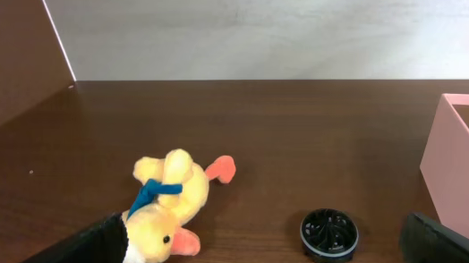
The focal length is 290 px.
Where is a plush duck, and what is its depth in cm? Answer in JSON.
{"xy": [173, 178], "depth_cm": 27.1}
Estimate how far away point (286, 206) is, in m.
0.324
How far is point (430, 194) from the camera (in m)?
0.326
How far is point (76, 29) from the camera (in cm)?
62.3
